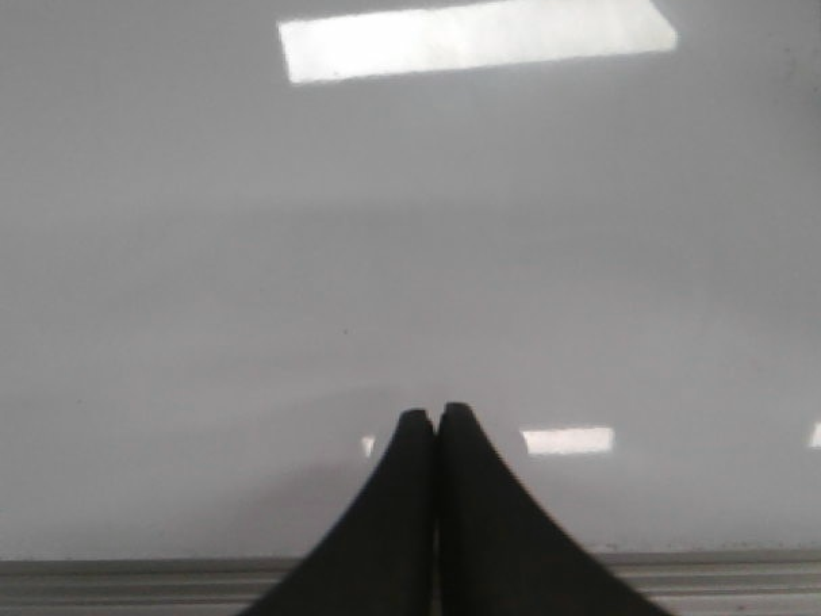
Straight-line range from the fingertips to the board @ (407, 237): 0.063 m.
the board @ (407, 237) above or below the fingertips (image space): Above.
